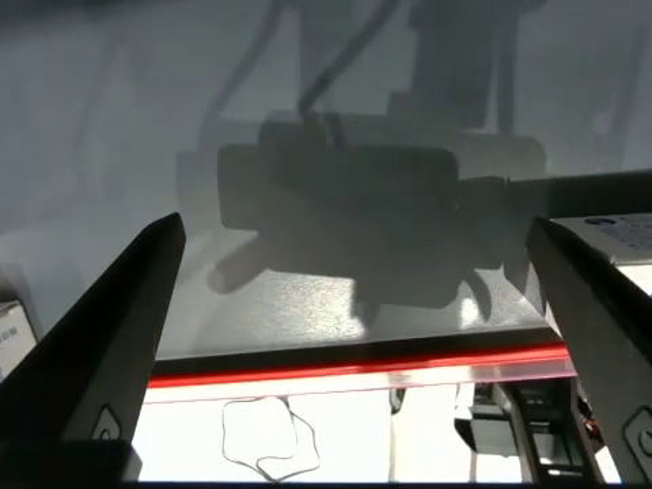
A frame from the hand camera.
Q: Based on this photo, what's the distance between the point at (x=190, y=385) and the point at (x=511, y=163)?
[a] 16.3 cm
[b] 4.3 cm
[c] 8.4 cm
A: a
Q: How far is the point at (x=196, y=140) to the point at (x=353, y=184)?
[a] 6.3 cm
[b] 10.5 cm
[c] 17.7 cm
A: a
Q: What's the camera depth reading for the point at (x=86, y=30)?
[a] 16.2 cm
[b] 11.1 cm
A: a
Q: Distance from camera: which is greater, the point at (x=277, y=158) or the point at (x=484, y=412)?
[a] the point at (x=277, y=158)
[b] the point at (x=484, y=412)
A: b
